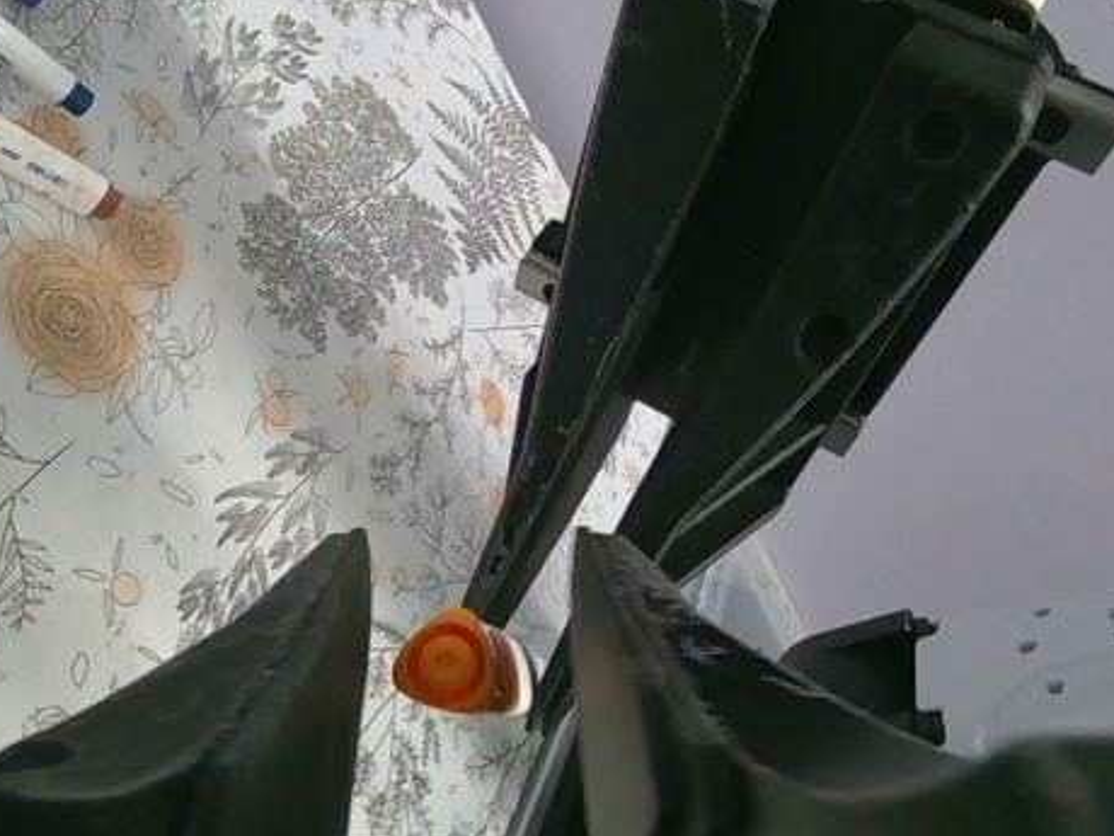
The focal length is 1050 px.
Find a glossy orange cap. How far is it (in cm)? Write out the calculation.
Location: (446, 674)
Edge pixels: (397, 679), (490, 653)
Size in pixels = √((490 - 397)² + (679 - 653)²) = 97 px
True size ≈ 1.3 cm
Depth = focal length × true size / size in pixels = 1050 × 1.3 / 97 = 14.1 cm
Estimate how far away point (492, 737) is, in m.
0.40
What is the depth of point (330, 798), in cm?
11.0
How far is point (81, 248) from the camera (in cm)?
30.0
